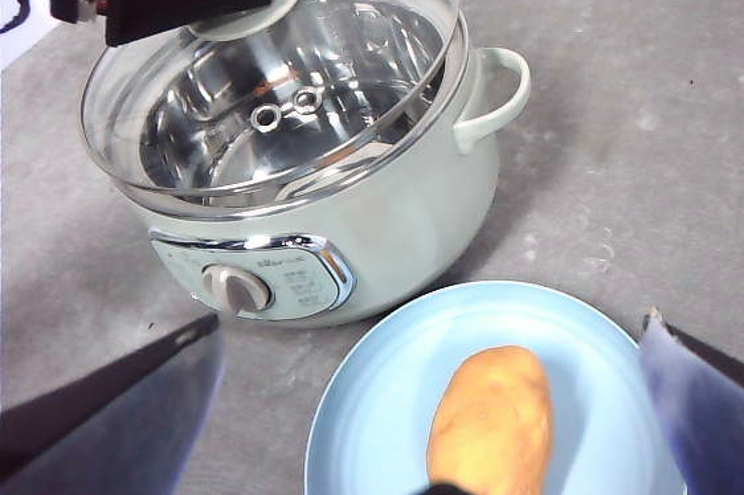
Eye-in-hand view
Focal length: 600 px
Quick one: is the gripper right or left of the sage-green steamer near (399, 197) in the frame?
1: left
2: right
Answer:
2
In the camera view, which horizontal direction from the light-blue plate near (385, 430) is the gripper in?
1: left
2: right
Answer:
2
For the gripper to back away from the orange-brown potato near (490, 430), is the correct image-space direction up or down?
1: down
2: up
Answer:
2
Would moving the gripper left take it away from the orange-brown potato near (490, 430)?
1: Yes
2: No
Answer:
1
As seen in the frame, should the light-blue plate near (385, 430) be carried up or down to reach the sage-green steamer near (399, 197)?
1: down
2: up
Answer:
2
